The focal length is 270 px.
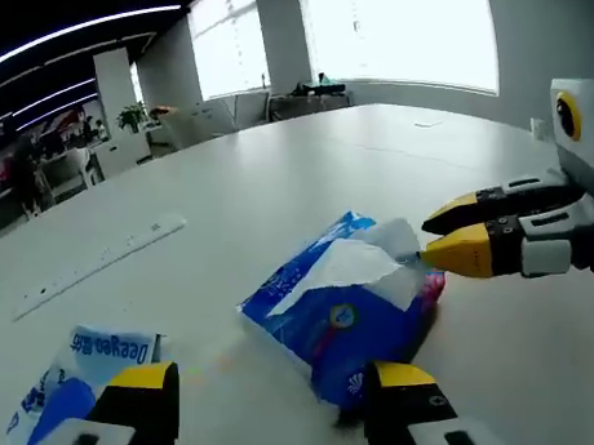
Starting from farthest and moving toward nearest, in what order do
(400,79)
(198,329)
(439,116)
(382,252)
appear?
(400,79) > (439,116) > (198,329) > (382,252)

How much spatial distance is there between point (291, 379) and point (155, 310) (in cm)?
14.5

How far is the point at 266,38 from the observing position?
2.507 m

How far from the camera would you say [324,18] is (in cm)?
202.4

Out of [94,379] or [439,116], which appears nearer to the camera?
[94,379]

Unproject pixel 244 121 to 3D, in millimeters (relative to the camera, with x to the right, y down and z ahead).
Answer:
(-478, -949, 2408)

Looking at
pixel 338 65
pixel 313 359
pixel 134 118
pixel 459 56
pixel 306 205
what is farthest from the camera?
pixel 134 118

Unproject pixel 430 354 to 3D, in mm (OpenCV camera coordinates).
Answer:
(94, 89, 157)

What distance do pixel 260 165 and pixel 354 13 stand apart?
7.091 feet

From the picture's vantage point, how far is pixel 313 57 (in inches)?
91.16

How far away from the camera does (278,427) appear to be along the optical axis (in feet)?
0.411

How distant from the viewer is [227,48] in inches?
118.86

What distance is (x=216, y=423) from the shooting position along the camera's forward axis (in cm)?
12.7

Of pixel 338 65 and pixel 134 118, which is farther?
pixel 134 118

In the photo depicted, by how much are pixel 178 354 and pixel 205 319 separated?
4.0 cm

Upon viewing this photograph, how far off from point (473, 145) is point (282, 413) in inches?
31.66

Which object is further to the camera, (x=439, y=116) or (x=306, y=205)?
(x=439, y=116)

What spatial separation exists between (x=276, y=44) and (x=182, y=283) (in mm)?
2977

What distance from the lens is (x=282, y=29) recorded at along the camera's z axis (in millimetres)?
2337

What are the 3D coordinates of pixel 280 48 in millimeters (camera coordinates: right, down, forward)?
(-141, -1858, 2473)

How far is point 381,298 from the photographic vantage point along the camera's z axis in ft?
0.441

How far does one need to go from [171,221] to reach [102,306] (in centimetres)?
18.4

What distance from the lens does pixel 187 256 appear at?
11.68 inches
